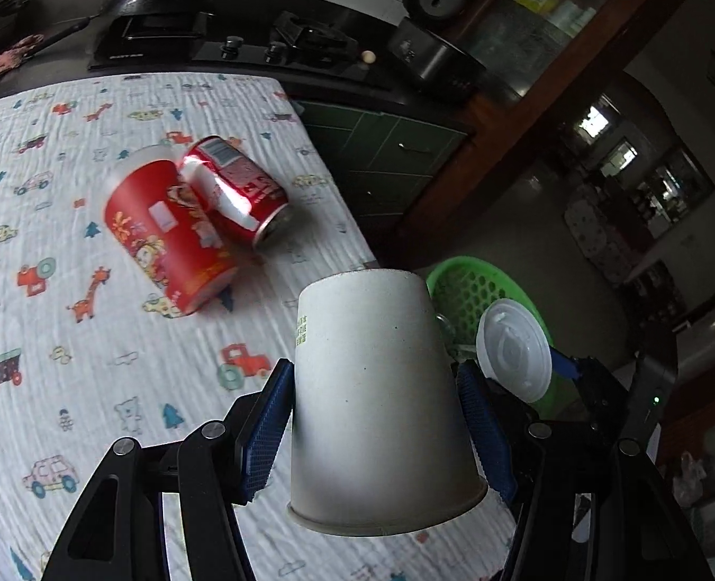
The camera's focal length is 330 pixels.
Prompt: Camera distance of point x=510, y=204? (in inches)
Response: 106.7

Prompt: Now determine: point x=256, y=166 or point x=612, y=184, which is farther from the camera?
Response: point x=612, y=184

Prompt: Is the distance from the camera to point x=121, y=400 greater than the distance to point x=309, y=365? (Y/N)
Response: Y

